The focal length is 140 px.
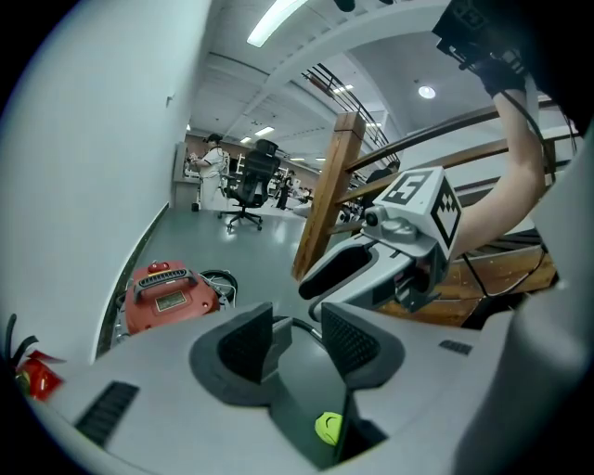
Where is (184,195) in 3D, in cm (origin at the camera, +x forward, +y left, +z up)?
(188.3, 183.3, 67.3)

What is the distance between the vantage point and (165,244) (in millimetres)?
994

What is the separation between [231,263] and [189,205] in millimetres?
1701

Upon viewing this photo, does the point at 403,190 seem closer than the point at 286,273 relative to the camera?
Yes

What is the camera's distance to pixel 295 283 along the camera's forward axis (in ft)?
3.594

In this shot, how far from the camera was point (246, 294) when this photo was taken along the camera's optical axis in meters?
0.837

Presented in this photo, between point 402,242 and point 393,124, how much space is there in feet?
24.410

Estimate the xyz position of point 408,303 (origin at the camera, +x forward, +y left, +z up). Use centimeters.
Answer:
(13.0, -13.2, -8.0)

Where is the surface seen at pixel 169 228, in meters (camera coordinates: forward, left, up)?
(1.248, 1.419, 0.086)

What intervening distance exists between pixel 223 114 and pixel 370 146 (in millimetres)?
4578

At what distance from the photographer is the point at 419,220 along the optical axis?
10.3cm

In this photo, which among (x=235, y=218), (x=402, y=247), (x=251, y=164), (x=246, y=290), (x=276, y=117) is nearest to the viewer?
(x=402, y=247)

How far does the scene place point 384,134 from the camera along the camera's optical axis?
13.517 feet

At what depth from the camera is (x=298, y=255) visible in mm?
1105

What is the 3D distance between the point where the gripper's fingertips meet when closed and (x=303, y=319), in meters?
0.799

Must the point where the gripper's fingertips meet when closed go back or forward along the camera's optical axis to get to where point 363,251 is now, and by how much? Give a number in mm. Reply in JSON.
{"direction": "forward", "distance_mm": 47}

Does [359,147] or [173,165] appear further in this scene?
[173,165]

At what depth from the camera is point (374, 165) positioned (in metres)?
4.329

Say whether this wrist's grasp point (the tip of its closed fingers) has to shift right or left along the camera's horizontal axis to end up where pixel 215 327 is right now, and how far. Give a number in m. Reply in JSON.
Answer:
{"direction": "left", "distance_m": 0.055}

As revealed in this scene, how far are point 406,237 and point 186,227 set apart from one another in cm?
189.6

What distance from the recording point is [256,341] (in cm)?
8.7

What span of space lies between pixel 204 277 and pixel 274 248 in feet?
2.861

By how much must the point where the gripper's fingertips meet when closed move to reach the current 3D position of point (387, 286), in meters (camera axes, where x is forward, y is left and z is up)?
(0.002, -0.076, 0.007)

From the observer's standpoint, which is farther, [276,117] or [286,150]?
[286,150]

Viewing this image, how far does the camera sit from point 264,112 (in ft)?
9.986

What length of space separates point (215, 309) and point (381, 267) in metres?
0.343

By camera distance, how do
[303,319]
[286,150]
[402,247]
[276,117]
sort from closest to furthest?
[402,247] < [303,319] < [276,117] < [286,150]
